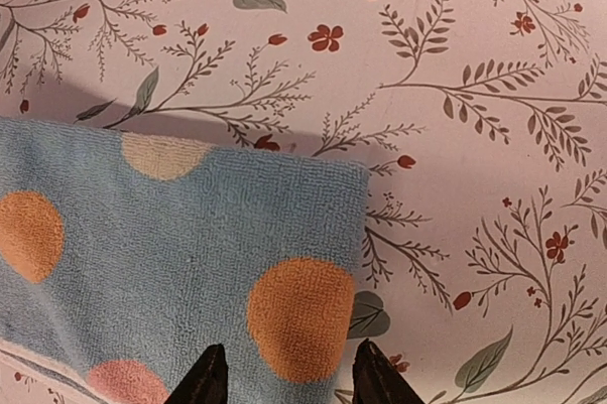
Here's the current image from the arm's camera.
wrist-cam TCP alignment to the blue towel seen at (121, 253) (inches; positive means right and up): (-2.7, 0.2)
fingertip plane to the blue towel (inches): 1.7
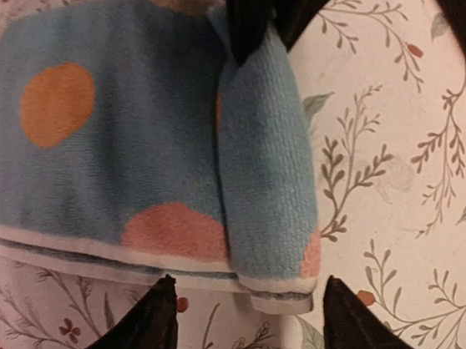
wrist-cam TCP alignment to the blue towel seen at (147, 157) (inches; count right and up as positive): (-1.7, 1.4)
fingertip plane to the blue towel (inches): 1.5
